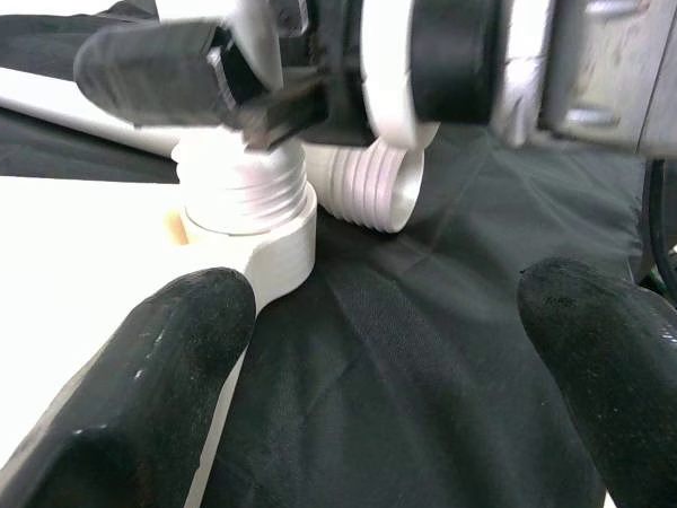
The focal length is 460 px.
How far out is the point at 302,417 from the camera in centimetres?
13.5

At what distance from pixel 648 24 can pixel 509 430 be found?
0.11m

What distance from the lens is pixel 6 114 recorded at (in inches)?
10.11

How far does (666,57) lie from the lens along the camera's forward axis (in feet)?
0.24

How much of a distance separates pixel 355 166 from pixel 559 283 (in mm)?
108

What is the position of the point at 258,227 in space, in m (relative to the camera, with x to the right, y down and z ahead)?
(-0.025, -0.008, 0.148)

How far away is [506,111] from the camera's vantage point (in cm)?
8.8

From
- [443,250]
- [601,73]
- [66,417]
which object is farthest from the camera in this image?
[443,250]

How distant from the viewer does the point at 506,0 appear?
0.08 meters

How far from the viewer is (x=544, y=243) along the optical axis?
208mm

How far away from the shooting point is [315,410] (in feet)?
0.45

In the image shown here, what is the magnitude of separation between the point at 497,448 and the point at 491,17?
110mm

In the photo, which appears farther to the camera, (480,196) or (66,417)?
(480,196)

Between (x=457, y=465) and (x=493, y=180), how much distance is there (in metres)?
0.17

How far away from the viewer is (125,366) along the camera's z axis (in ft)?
0.20

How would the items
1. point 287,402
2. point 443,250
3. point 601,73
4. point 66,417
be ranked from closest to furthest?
point 66,417 → point 601,73 → point 287,402 → point 443,250

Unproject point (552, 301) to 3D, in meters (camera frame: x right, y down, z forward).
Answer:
(0.041, 0.009, 0.087)

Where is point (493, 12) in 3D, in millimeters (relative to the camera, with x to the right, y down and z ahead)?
(27, -43, 81)

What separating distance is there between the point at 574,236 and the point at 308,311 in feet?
0.44

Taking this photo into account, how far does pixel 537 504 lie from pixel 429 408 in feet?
0.12

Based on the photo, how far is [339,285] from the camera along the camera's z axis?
7.10 inches

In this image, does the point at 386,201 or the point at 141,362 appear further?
the point at 386,201

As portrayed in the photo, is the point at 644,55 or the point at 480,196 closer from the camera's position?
the point at 644,55
